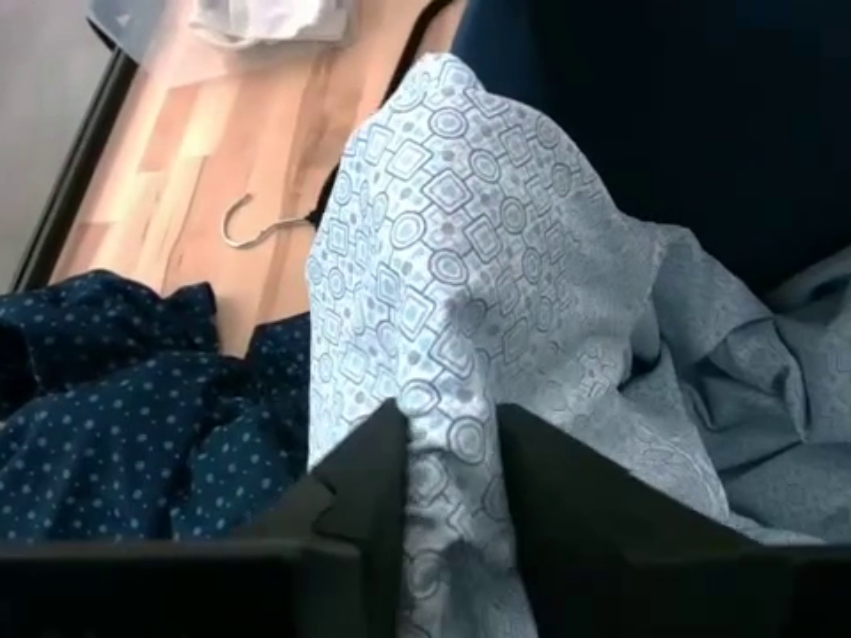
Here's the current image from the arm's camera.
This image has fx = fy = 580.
Question: Along the approach direction, how far must the gripper still advance to reach the navy dotted shirt seen at (144, 449)?
Answer: 19.2 cm

Question: Before grasping the navy dotted shirt seen at (144, 449), what lateral and vertical alignment move is needed?
Answer: 16.0 cm left / 12.7 cm down

